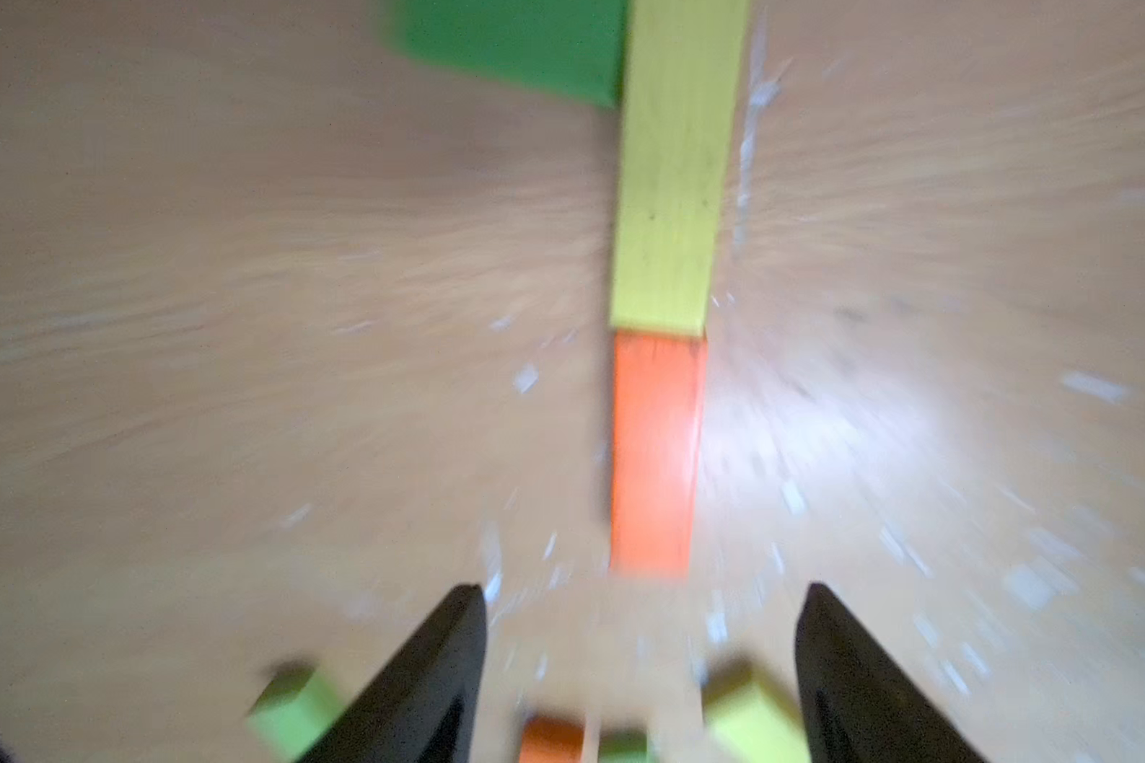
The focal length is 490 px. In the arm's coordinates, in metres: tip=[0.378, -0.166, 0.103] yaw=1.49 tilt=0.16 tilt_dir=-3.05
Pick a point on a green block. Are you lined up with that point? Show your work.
Green block: at (506, 10)
Spot straight below the gripper: (635, 417)
Offset right in the picture: about -0.035 m
Offset up in the picture: about 0.116 m
Picture right, in the arm's axes = (cos(yaw), sin(yaw)) = (cos(1.49), sin(1.49)) = (0.081, 0.997)
Picture up, in the arm's axes = (-sin(yaw), cos(yaw)) = (-0.997, 0.081)
Move = offset right * picture right + offset up * picture up = -0.035 * (0.081, 0.997) + 0.116 * (-0.997, 0.081) = (-0.118, -0.025) m
New position = tip + move = (0.378, -0.166) + (-0.118, -0.025) = (0.260, -0.191) m
Distance to move = sqrt((-0.118)^2 + (-0.025)^2) = 0.121 m
Lined up (within 0.02 m)? 0.121 >= 0.02, so no
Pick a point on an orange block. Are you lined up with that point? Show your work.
Orange block: at (659, 364)
Spot straight below the gripper: (635, 417)
Offset right in the picture: about 0.009 m
Offset up in the picture: about 0.019 m
Picture right, in the arm's axes = (cos(yaw), sin(yaw)) = (cos(1.49), sin(1.49)) = (0.081, 0.997)
Picture up, in the arm's axes = (-sin(yaw), cos(yaw)) = (-0.997, 0.081)
Move = offset right * picture right + offset up * picture up = 0.009 * (0.081, 0.997) + 0.019 * (-0.997, 0.081) = (-0.018, 0.011) m
New position = tip + move = (0.378, -0.166) + (-0.018, 0.011) = (0.360, -0.155) m
Distance to move = sqrt((-0.018)^2 + 0.011^2) = 0.021 m
Lined up (within 0.02 m)? 0.021 >= 0.02, so no
